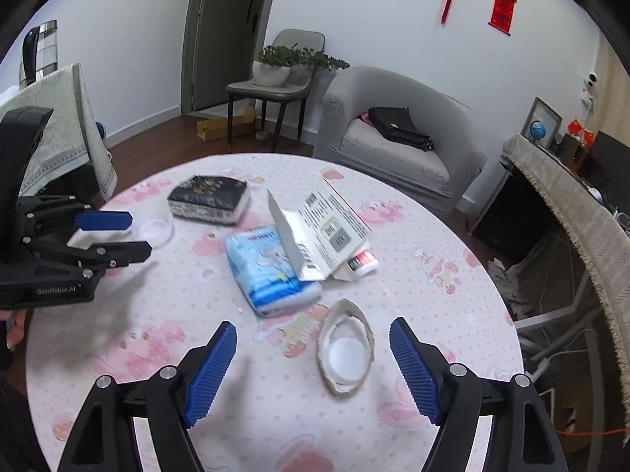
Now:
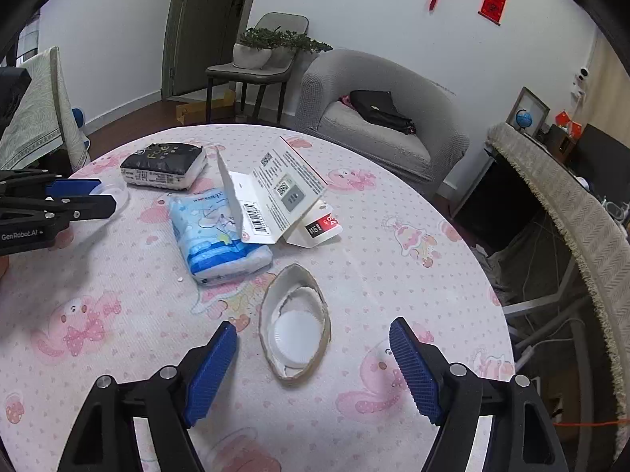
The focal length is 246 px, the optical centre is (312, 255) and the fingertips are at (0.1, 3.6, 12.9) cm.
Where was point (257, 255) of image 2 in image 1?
[309, 289]
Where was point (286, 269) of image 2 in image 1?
[338, 303]
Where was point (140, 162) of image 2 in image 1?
[188, 196]
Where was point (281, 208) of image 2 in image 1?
[329, 248]
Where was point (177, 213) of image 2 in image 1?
[235, 251]
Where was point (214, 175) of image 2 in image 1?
[258, 209]
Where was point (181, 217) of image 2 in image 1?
[240, 255]
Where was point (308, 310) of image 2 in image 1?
[353, 336]
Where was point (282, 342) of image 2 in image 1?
[335, 364]
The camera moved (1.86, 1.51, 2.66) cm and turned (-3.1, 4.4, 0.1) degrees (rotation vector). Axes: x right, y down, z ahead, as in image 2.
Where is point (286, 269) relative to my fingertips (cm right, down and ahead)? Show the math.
Same point in image 1: (338, 303)
Lens distortion: small
Without the rotation = (338, 303) rotated by (3.1, -4.4, -0.1) degrees = (319, 289)
Shift in x = 319 - 286 = 33 px
Pixels from centre = 319 - 312 = 7 px
Depth = (focal length × move right - pixels from centre × move ahead) / shift = (246 × 1.86 - 7 × 2.66) / 33 = (457.56 - 18.62) / 33 = 438.94 / 33 = 13.3 cm
Right of the camera = (x - centre x) × depth / focal length = (286 - 312) × 13.3 / 246 = -1.4 cm
Down from the camera = (y - centre y) × depth / focal length = (269 - 255) × 13.3 / 246 = 0.8 cm
From the fingertips = (right, down, depth) - fingertips = (-1.4, 0.8, 13.3) - (0.1, 3.6, 12.9) = (-1.5, -2.8, 0.4) cm
Between the fingers? no
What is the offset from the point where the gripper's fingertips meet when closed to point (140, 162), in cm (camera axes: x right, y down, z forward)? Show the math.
Same point in image 1: (188, 196)
Lens distortion: too large to triangulate
Estimated depth ≈ 16.1 cm
Right of the camera ≈ -14.7 cm
Down from the camera ≈ -8.0 cm
From the fingertips = (right, down, depth) - fingertips = (-14.7, -8.0, 16.1) - (0.1, 3.6, 12.9) = (-14.8, -11.6, 3.2) cm
Between the fingers? no
